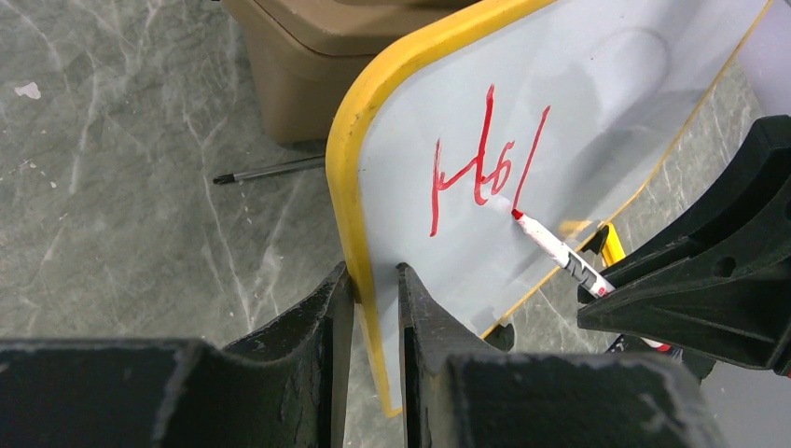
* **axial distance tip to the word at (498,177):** 3.0 centimetres.
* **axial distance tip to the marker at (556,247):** 3.6 centimetres.
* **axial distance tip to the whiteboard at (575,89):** 5.5 centimetres.
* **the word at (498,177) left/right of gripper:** Right.
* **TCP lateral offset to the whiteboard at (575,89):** Right by 7.3 centimetres.
